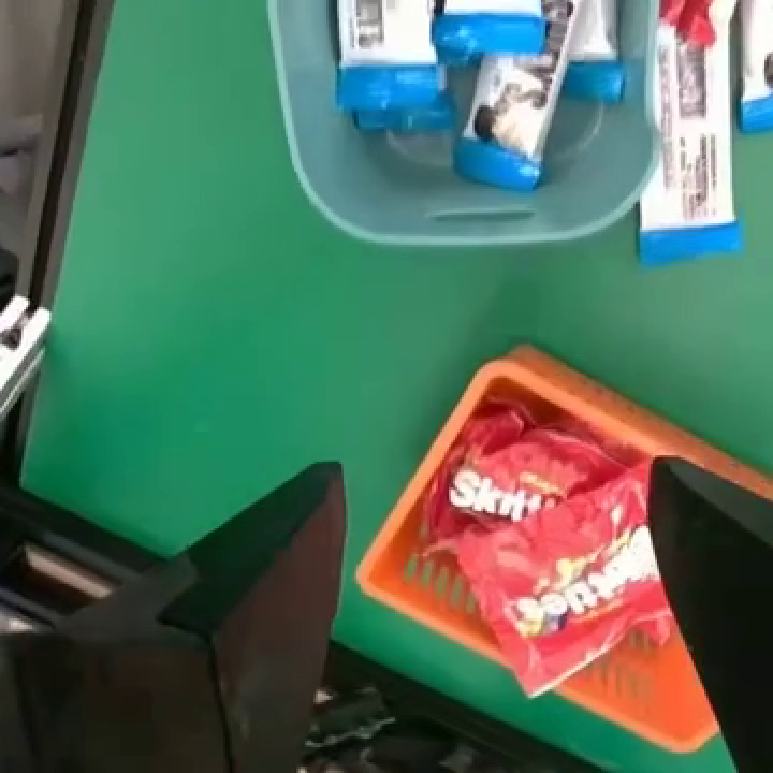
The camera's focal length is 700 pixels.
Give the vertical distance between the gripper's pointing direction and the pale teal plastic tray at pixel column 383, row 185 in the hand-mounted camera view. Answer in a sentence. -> The gripper-frame vertical offset from the gripper line to the pale teal plastic tray at pixel column 383, row 185 comes out to 3.6 centimeters up.
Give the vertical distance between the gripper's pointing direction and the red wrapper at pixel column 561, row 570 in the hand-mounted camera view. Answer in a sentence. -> The gripper-frame vertical offset from the gripper line to the red wrapper at pixel column 561, row 570 comes out to 9.7 centimeters down.
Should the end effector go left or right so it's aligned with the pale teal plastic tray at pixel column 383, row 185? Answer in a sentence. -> With respect to the fingers, the pale teal plastic tray at pixel column 383, row 185 is located on the left.
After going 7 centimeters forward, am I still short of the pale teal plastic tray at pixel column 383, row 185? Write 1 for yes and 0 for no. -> 1
